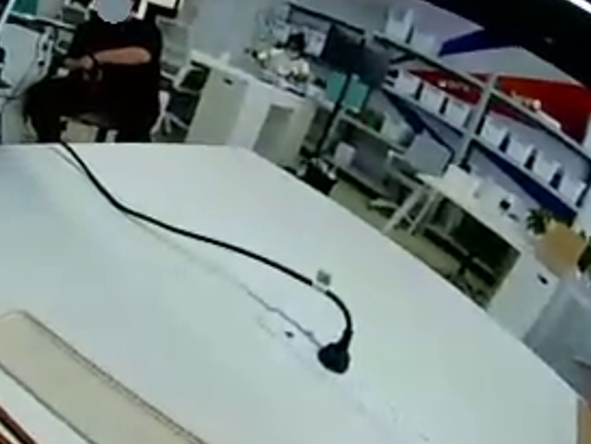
**Question:** I want to know how far pixel (x=438, y=226) is from the camera.
Options: 12.1 ft | 18.8 ft
**Answer:** 12.1 ft

**Question:** I'd like to know which is nearer the camera: pixel (x=362, y=76) or pixel (x=35, y=373).
Options: pixel (x=362, y=76) | pixel (x=35, y=373)
**Answer:** pixel (x=35, y=373)

**Question:** Camera distance of pixel (x=410, y=42)?
Options: 26.5 ft | 15.4 ft | 8.9 ft | 45.6 ft
**Answer:** 15.4 ft

**Question:** Which one is farther, camera-wise: pixel (x=200, y=438) or pixel (x=310, y=343)?
Options: pixel (x=310, y=343) | pixel (x=200, y=438)
**Answer:** pixel (x=310, y=343)

**Question:** How far is pixel (x=228, y=70) from me, looking through this camera?
Options: 21.7 ft | 10.5 ft
**Answer:** 10.5 ft

**Question:** Could you work out the distance between pixel (x=228, y=70) and pixel (x=362, y=76)?
Options: 2.2 ft | 3.6 ft
**Answer:** 3.6 ft

